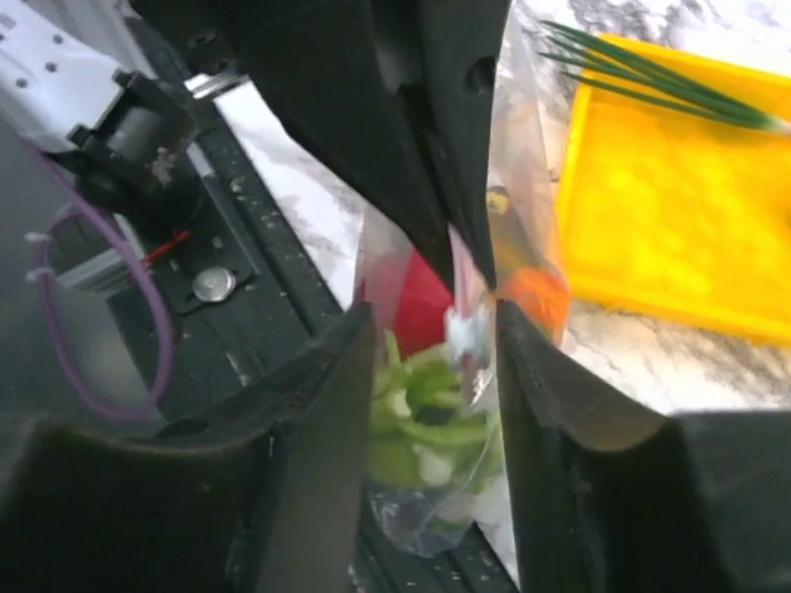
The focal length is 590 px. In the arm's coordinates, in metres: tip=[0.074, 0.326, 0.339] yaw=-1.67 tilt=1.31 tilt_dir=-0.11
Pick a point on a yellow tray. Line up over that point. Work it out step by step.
Yellow tray: pixel (682, 205)
Spot straight below the gripper: (434, 370)
Error right in the image ~ 0.226 m
Error up in the image ~ 0.206 m
Image right, in the arm's axes = (cos(yaw), sin(yaw)) = (cos(-1.67), sin(-1.67)) = (-0.099, -0.995)
Image up, in the arm's axes = (-sin(yaw), cos(yaw)) = (0.995, -0.099)
Move = error right * image right + error up * image up = 0.226 * (-0.099, -0.995) + 0.206 * (0.995, -0.099) = (0.183, -0.245) m
New position = tip + move = (0.074, 0.326) + (0.183, -0.245) = (0.257, 0.081) m
Distance to move = sqrt(0.183**2 + (-0.245)**2) = 0.306 m
Lined up to begin with (within 0.02 m)? 0.306 >= 0.02, so no
